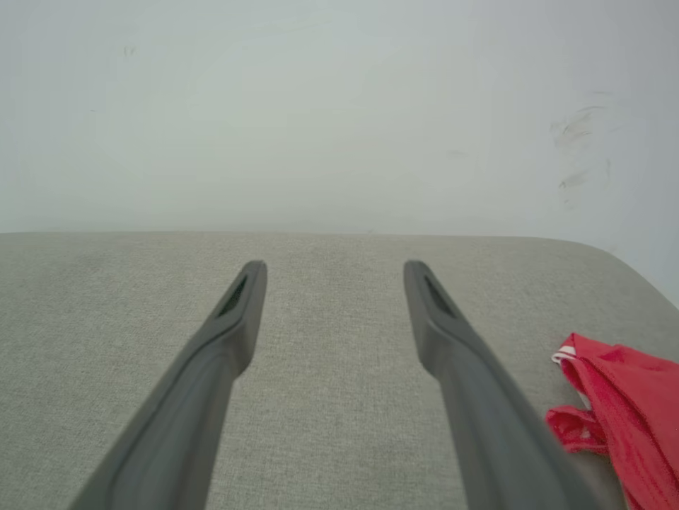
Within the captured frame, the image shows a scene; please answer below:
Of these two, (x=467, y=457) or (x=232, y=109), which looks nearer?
(x=467, y=457)

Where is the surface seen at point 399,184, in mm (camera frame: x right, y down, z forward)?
(110, -131, 640)

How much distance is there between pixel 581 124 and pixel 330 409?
602mm

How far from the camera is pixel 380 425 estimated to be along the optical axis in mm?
244

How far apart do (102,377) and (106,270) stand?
0.620 feet

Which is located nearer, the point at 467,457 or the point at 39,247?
the point at 467,457

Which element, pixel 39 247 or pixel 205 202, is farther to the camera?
pixel 205 202

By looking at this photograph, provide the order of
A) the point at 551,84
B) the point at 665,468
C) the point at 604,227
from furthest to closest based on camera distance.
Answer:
the point at 604,227, the point at 551,84, the point at 665,468

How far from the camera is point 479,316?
1.110 ft

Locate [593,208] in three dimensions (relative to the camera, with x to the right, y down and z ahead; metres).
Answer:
(0.463, -0.085, 0.633)

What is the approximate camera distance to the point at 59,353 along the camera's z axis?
30.2 centimetres

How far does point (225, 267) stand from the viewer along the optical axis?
0.42 metres

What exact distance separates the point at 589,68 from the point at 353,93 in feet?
1.19

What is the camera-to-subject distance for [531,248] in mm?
462

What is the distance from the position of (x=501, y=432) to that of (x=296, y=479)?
199 millimetres

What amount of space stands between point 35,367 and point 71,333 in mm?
42

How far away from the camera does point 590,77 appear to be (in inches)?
20.72

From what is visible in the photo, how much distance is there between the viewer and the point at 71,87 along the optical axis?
0.59m

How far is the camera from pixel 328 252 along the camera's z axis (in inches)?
17.77

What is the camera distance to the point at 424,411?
0.832 feet

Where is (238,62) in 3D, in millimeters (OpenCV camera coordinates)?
(-166, -315, 553)

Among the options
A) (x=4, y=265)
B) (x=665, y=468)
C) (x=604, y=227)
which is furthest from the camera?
(x=604, y=227)

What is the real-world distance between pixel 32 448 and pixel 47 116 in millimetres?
656
